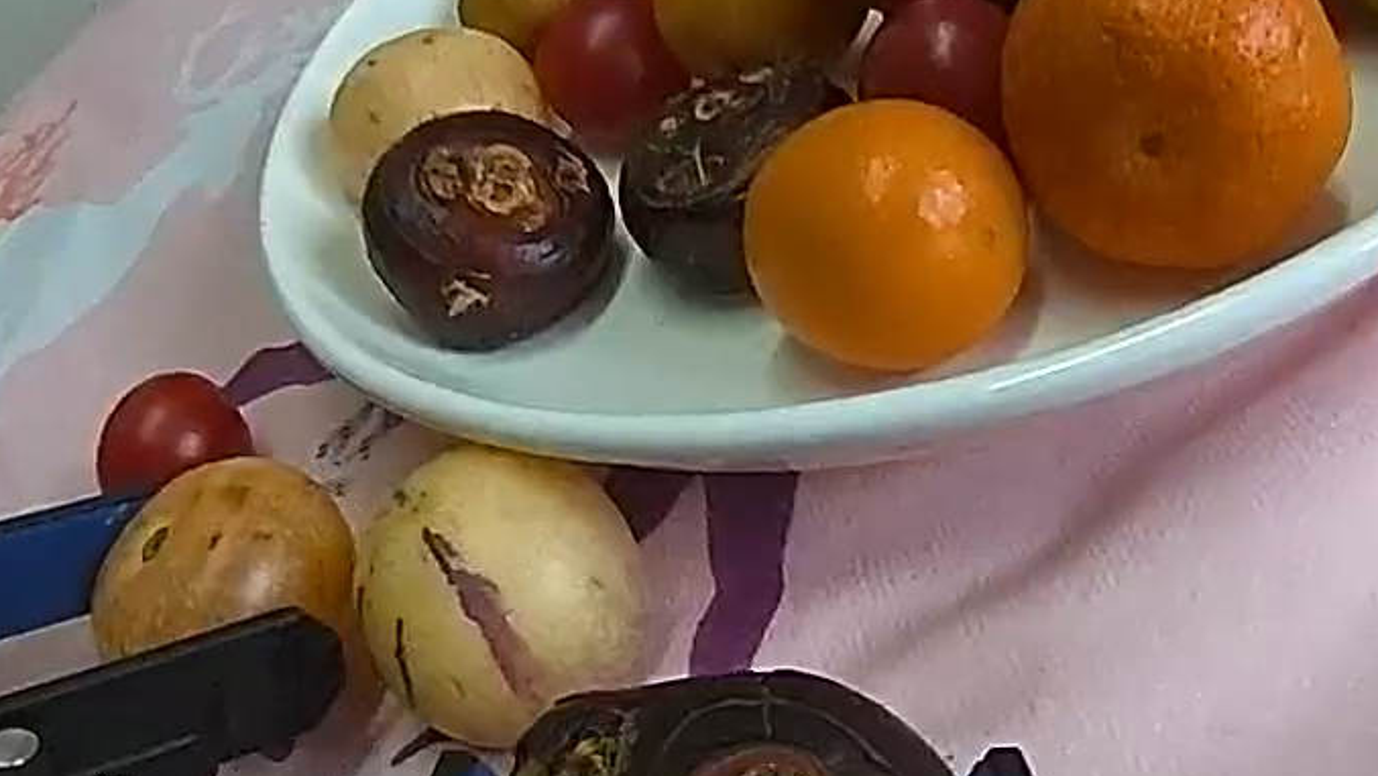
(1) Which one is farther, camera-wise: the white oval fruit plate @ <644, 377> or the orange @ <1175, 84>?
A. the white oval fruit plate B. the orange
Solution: A
